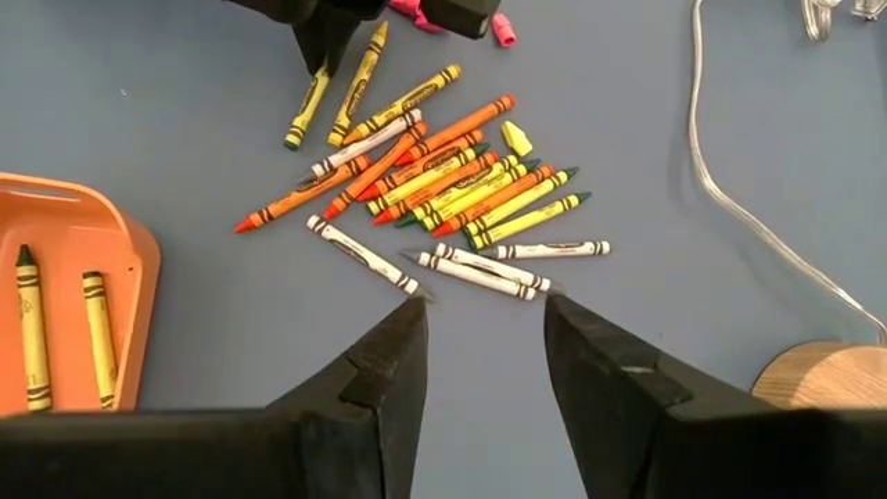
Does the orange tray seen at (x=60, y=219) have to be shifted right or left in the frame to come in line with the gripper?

right

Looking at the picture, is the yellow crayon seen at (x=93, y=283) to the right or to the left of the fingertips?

left

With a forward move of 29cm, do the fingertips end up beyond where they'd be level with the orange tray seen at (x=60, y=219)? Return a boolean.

true

